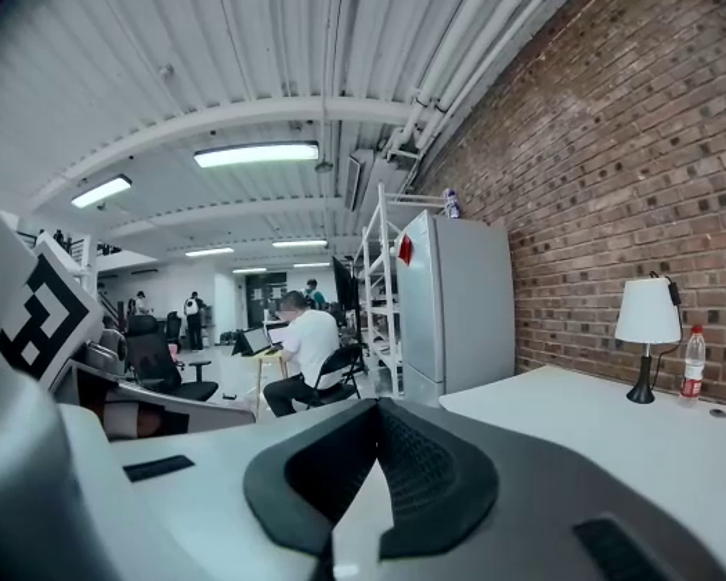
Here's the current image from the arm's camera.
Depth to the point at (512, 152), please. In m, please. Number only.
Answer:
0.94
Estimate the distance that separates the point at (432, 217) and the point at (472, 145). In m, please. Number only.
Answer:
0.97
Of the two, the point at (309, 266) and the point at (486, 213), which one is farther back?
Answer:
point at (309, 266)
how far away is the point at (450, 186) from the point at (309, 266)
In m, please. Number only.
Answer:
3.21
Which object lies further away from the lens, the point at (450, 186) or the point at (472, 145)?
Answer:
point at (450, 186)
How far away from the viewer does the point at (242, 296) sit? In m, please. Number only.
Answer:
4.39
